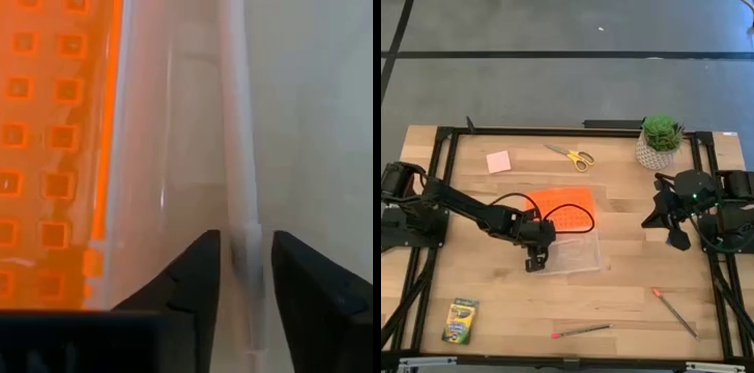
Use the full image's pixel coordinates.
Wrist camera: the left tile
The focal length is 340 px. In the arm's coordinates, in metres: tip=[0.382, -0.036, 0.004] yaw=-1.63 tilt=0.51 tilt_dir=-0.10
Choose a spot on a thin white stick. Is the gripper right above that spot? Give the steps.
Thin white stick: pixel (244, 254)
Going straight down, the gripper lands at: (245, 248)
Offset right in the image ≈ 0.000 m
Offset up in the image ≈ -0.002 m
Image right, in the arm's axes = (cos(yaw), sin(yaw)) = (cos(-1.63), sin(-1.63)) = (-0.059, -0.998)
Image up, in the arm's axes = (-sin(yaw), cos(yaw)) = (0.998, -0.059)
Move = offset right · image right + offset up · image up = 0.000 · (-0.059, -0.998) + (-0.002) · (0.998, -0.059) = (-0.002, 0.000) m
Goal = tip + move = (0.382, -0.036) + (-0.002, 0.000) = (0.380, -0.036) m
Length of the move = √((-0.002)² + 0.000²) = 0.002 m
Lined up (within 0.02 m)? 0.002 < 0.02, so yes
